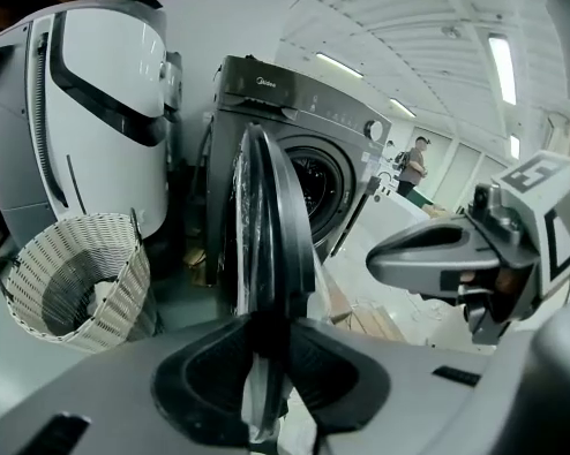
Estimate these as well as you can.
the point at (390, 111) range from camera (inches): 166.8
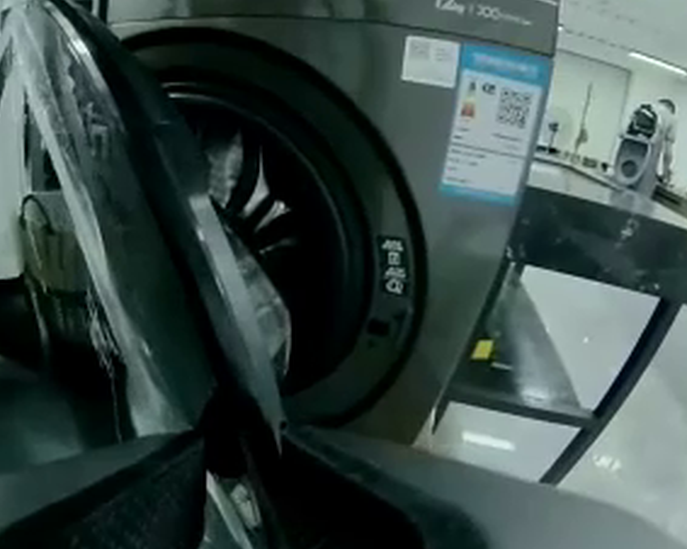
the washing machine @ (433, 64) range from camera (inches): 9.9
